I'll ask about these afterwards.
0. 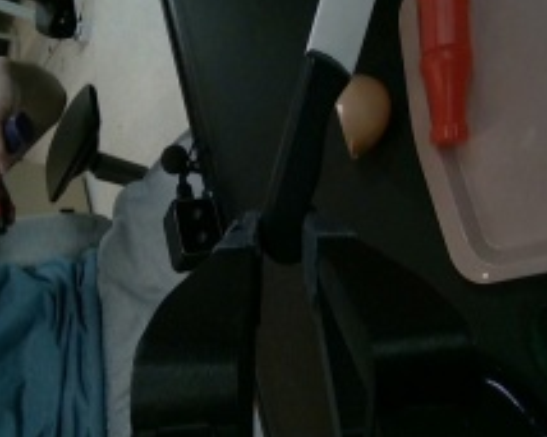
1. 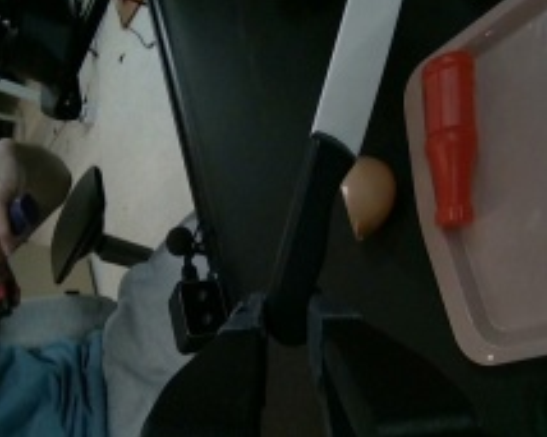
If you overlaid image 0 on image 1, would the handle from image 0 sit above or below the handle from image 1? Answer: Above
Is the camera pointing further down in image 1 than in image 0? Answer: No
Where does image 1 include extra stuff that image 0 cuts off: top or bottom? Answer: Top
